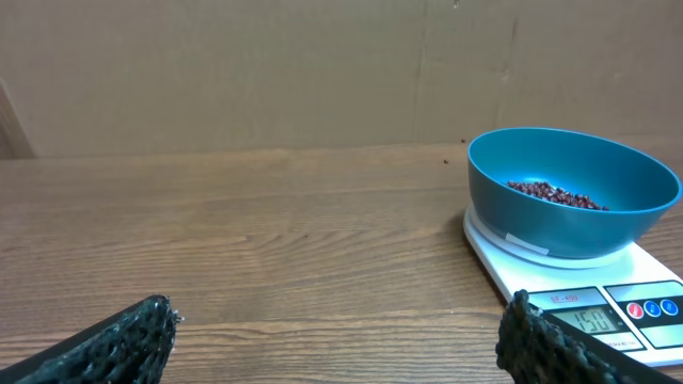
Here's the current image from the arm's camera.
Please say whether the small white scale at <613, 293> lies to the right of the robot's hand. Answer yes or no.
yes

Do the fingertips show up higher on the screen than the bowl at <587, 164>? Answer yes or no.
no

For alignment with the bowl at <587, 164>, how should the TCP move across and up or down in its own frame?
0.262 m right / 0.063 m down

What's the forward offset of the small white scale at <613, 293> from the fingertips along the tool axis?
0.147 m

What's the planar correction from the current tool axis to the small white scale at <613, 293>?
0.224 m right / 0.127 m down

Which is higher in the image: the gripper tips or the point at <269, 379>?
the gripper tips

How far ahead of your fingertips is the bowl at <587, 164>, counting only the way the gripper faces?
0.273 m

